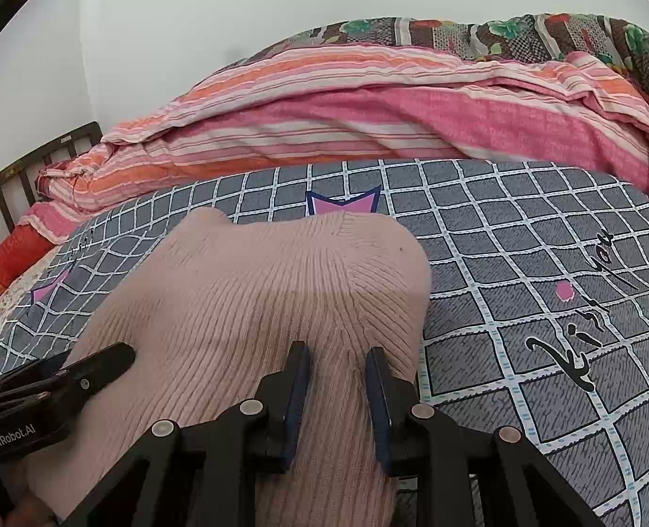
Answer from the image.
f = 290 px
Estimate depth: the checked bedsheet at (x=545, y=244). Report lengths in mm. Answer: 195 mm
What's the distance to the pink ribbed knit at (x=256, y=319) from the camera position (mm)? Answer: 136 mm
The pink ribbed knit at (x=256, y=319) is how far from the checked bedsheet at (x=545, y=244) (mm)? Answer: 232 mm
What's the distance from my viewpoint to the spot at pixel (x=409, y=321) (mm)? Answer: 127 mm
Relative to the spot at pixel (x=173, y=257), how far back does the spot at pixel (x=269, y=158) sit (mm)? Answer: 195 mm
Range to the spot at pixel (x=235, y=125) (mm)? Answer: 399 mm
